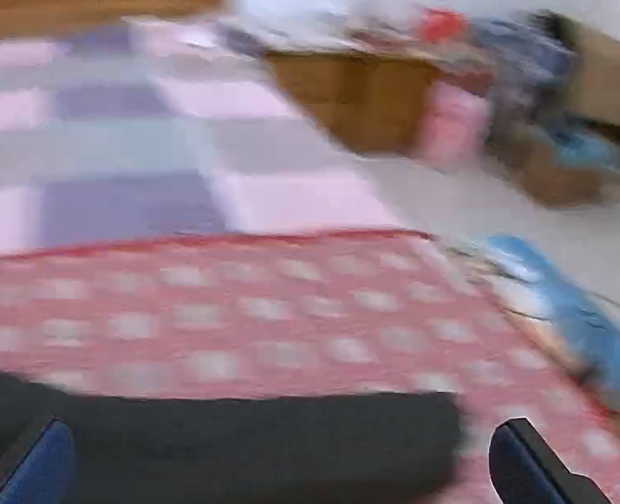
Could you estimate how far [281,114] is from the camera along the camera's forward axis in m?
1.189

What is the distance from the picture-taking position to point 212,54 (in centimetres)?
159.9

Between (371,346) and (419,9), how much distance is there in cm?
214.5

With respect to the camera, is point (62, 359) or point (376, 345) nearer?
point (62, 359)

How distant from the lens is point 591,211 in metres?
2.376

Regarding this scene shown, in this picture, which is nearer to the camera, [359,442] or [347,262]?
[359,442]

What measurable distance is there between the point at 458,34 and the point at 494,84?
0.322 m

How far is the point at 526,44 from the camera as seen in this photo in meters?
2.215

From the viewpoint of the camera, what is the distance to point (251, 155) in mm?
958

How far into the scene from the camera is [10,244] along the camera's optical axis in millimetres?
612

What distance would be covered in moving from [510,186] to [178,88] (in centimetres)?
177.5

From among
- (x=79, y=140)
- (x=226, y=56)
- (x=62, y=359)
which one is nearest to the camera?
(x=62, y=359)

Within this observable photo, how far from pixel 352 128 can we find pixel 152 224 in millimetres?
1539

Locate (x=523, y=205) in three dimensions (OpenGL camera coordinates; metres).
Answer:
(1.014, 0.227, -2.219)

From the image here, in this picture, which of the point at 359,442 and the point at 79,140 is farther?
the point at 79,140

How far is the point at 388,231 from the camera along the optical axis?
2.634 feet

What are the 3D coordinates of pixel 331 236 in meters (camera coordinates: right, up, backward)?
(0.033, 0.024, -0.761)

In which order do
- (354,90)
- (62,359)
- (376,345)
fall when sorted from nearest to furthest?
1. (62,359)
2. (376,345)
3. (354,90)

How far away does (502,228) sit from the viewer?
77.94 inches

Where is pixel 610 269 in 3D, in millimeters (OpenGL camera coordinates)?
(1311, -64, -1889)

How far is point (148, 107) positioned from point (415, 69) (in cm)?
136.8

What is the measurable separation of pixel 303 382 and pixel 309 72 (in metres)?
1.591

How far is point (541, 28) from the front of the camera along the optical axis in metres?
2.407
